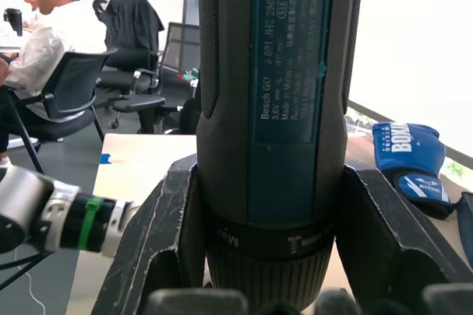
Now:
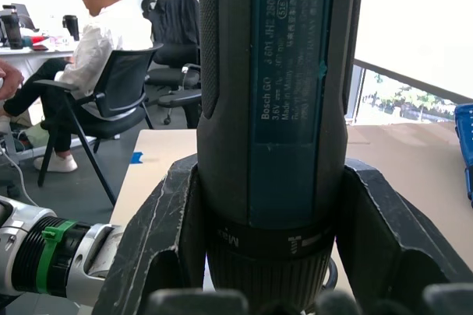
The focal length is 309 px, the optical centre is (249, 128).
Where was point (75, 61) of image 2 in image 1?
[21, 59]
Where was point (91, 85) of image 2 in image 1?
[38, 85]
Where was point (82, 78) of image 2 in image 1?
[28, 77]
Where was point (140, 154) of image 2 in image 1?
[108, 155]
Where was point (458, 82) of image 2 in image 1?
[380, 102]
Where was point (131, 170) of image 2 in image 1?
[101, 170]
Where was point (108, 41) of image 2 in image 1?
[60, 41]
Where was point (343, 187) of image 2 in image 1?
on the gripper
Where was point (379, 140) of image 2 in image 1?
hidden
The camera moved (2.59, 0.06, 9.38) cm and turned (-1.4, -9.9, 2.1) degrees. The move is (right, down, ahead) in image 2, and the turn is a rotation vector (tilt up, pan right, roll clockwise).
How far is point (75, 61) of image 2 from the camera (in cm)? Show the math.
Match in image 1: (21, 59)
Lens distortion: too large to triangulate
Depth ≈ 141.0 cm
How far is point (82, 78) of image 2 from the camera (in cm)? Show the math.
Match in image 1: (28, 77)
Lens distortion: small
With the camera's turn undone = (28, 77) rotated by (1.4, 9.9, -2.1) degrees = (98, 81)
Disparity in x = 98 − 82 = 16 px
Pixels from centre = 98 − 249 = -151 px
Depth = (focal length × move right − pixels from centre × move ahead) ÷ disparity = (309 × 2.59 − (-151) × 9.38) ÷ 16 = (800.31 − (-1416.38)) ÷ 16 = 2216.69 ÷ 16 = 138.5 cm
